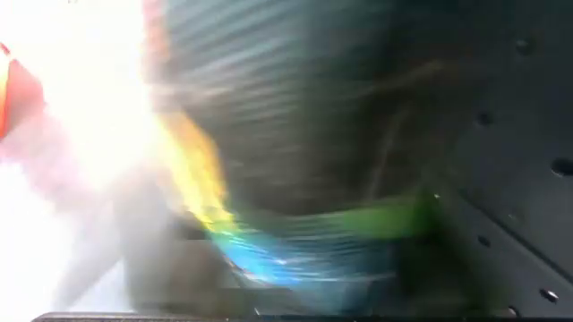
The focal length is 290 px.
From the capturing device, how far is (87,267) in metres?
0.196

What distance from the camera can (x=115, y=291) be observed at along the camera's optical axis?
16.1cm

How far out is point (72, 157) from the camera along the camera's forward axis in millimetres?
265

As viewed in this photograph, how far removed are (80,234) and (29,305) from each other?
0.048 meters

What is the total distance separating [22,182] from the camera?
0.254 m

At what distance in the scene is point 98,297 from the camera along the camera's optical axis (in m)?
0.179

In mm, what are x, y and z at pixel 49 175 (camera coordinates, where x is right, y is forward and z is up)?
(-207, 255, -14)

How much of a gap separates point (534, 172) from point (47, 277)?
0.887ft

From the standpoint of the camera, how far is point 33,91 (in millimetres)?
334

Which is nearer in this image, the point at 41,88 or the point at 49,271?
the point at 49,271

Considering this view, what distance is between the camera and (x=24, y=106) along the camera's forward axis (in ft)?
1.051

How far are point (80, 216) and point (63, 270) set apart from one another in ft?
0.136

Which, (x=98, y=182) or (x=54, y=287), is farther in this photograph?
(x=98, y=182)

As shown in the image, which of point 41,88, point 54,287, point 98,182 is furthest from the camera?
point 41,88

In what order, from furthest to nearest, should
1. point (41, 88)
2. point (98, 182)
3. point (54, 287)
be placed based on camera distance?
point (41, 88) > point (98, 182) > point (54, 287)

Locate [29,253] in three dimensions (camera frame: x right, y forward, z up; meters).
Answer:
(-0.183, 0.208, -0.067)

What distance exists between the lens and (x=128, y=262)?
0.165 m

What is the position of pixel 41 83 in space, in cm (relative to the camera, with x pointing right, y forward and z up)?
(-29.2, 34.8, 9.1)

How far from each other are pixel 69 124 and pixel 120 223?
0.155 meters

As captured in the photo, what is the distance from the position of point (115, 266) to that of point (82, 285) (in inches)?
1.46

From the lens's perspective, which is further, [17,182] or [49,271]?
[17,182]

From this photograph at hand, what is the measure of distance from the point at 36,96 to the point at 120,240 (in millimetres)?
246

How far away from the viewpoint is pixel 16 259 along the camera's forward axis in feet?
0.677
